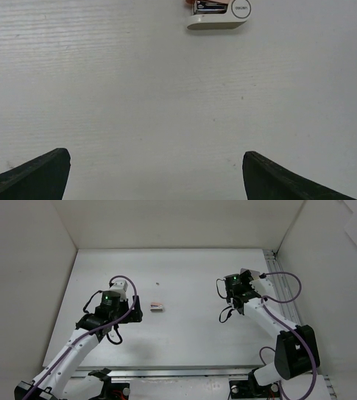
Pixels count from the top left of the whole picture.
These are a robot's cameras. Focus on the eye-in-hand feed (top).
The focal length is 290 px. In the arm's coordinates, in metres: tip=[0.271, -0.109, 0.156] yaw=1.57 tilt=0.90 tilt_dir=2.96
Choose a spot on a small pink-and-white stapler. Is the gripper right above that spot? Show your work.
Small pink-and-white stapler: pixel (215, 8)
Where the gripper would land: (127, 138)
Gap right in the image: about 0.083 m
Gap up in the image: about 0.128 m
Image right, in the arm's axes = (cos(yaw), sin(yaw)) = (cos(1.57), sin(1.57)) = (0.001, 1.000)
Image up, in the arm's axes = (-sin(yaw), cos(yaw)) = (-1.000, 0.001)
Move = gap right * image right + gap up * image up = 0.083 * (0.001, 1.000) + 0.128 * (-1.000, 0.001) = (-0.128, 0.083) m
Goal = tip + move = (0.271, -0.109) + (-0.128, 0.083) = (0.143, -0.026) m
Length of the move = sqrt((-0.128)^2 + 0.083^2) = 0.153 m
Lined up (within 0.02 m)? 0.153 >= 0.02, so no
